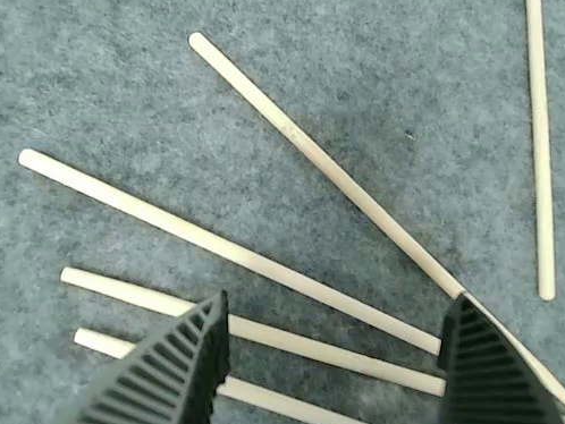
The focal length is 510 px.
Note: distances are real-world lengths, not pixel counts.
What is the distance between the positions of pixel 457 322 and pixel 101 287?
0.096 metres

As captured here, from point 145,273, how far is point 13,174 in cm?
4.8

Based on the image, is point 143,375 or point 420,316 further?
point 420,316

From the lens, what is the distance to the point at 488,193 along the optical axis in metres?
0.176

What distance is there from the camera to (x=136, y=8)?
16.6 cm

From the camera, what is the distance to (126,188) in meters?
0.154

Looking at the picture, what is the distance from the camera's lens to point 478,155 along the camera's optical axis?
178 mm

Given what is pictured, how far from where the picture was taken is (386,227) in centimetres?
16.6

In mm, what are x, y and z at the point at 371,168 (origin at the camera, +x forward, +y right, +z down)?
(170, 30, -14)

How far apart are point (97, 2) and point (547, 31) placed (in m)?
0.160

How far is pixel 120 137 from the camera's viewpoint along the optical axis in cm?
15.7

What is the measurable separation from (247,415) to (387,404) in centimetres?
4.3

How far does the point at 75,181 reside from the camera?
15.1 cm

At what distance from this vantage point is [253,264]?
0.155 metres

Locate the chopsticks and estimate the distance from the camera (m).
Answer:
(298, 342), 0.153 m

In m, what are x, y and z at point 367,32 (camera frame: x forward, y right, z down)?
(0.180, 0.029, -0.062)
